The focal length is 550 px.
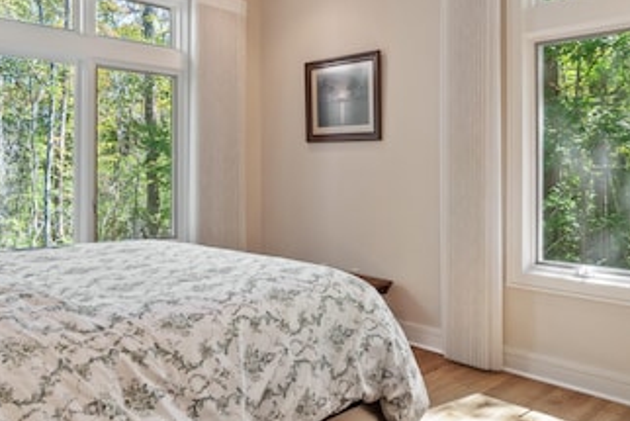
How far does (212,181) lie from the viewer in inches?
175

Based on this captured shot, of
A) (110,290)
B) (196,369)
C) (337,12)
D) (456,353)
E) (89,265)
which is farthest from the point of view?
(337,12)

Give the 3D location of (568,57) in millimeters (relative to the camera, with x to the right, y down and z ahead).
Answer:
(1497, -910, 3173)

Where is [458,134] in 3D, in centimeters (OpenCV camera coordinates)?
(91, -49, 344)

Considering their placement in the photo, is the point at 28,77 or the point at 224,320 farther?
the point at 28,77

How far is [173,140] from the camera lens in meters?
4.44

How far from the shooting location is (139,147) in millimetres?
4228

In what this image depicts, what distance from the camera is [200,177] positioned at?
4369 mm

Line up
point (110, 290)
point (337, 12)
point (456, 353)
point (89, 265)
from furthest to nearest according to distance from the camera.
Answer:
1. point (337, 12)
2. point (456, 353)
3. point (89, 265)
4. point (110, 290)

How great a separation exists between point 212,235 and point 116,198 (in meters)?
0.80

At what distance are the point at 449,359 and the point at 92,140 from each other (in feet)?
9.44

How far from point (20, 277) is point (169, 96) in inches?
102

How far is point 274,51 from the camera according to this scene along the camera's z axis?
4.74m

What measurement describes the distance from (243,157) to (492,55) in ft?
7.44

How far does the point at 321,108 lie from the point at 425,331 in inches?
73.8

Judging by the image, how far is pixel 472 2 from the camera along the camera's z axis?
10.8 ft

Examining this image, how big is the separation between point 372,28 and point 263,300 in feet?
9.31

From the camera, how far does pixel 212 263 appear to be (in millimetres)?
2305

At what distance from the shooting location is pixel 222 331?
5.33ft

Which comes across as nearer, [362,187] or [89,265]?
[89,265]

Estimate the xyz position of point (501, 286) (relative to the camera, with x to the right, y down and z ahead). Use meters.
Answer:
(1.14, 0.45, 3.41)

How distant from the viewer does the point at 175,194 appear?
14.7 feet

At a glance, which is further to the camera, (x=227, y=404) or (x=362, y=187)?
(x=362, y=187)
